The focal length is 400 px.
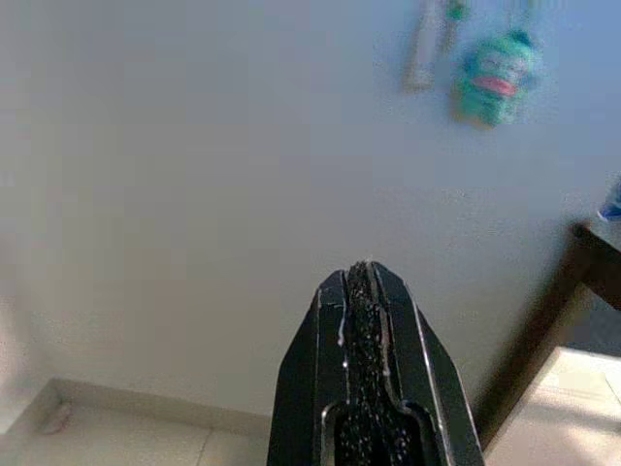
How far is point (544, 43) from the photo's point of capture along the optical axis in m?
0.442

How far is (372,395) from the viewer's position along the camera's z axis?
68 mm

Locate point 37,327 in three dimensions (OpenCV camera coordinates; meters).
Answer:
(-0.600, 0.194, 0.862)

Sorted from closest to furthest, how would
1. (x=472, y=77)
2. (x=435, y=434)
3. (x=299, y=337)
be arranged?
(x=435, y=434) < (x=299, y=337) < (x=472, y=77)

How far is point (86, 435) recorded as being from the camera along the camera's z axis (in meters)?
0.929

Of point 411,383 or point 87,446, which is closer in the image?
point 411,383

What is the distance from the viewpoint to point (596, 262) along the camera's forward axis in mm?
504

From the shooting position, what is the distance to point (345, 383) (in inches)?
2.75

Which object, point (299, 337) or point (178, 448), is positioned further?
point (178, 448)

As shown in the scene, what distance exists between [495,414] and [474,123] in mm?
547

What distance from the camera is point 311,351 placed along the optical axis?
0.078 meters

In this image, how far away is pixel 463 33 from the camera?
44.6 cm

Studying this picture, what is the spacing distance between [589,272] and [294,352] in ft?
1.861

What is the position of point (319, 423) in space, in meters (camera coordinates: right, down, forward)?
(0.001, 0.030, 0.064)

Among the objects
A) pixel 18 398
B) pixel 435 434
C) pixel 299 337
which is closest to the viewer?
pixel 435 434

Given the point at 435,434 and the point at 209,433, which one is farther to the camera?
the point at 209,433

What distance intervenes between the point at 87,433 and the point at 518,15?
1.142m

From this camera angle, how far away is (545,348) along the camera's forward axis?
24.22 inches

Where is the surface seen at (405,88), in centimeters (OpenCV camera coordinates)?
(11.2, -18.2, 48.6)

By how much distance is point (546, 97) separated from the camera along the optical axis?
0.469 metres

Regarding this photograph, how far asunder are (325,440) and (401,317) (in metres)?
0.030

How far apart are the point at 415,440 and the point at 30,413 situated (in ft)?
3.644
